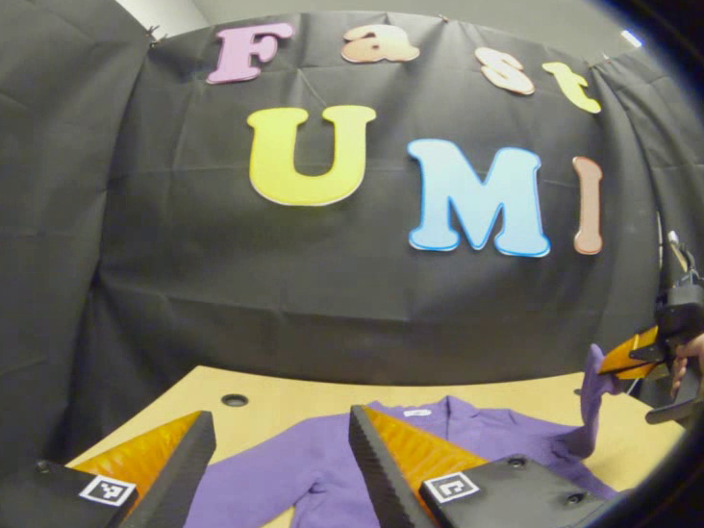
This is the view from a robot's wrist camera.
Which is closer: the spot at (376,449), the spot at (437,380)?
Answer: the spot at (376,449)
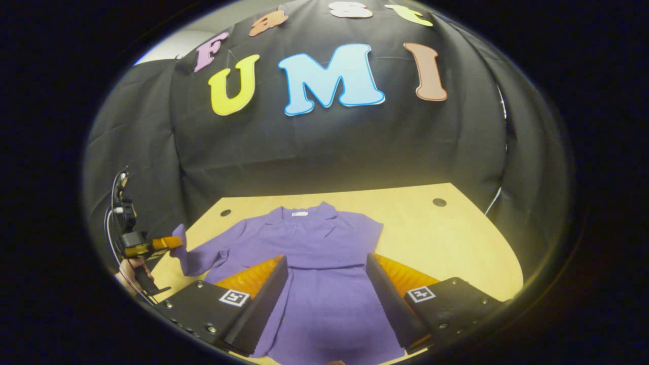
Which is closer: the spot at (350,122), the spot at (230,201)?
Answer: the spot at (350,122)
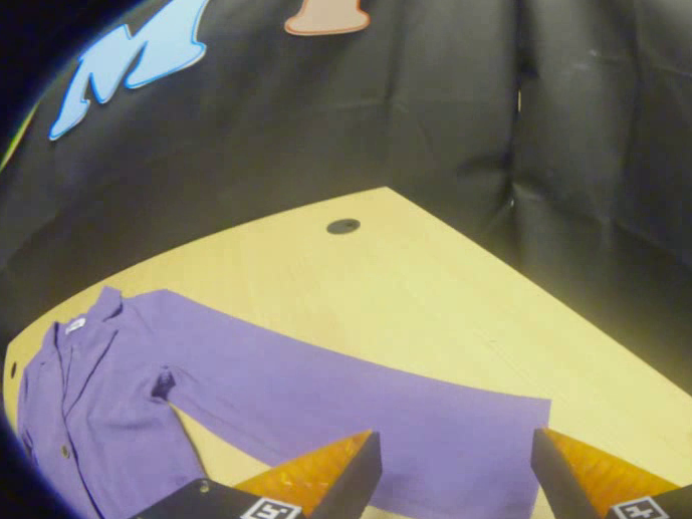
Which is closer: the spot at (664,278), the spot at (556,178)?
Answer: the spot at (664,278)
